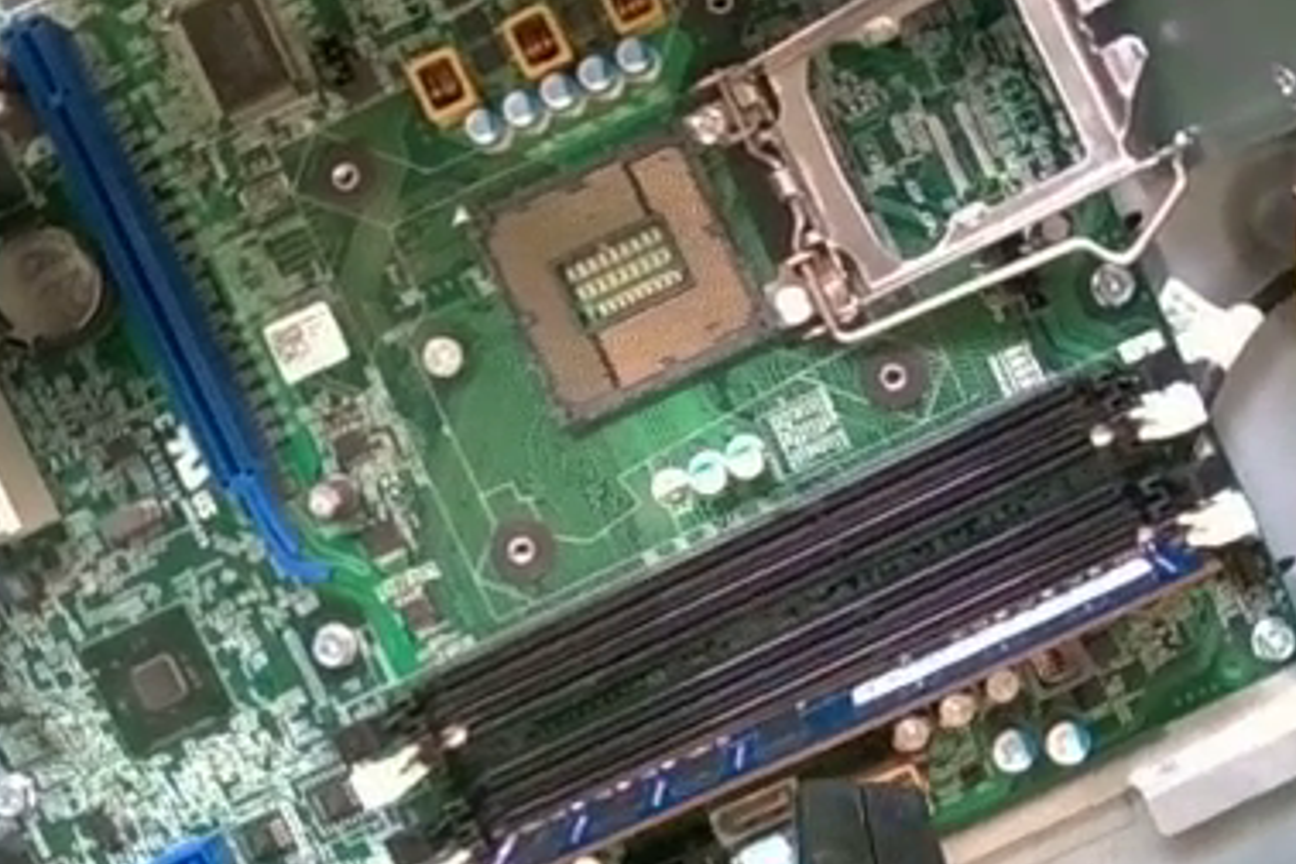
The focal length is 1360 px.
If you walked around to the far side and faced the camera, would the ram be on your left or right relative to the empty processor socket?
left
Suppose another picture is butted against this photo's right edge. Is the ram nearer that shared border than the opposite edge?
yes
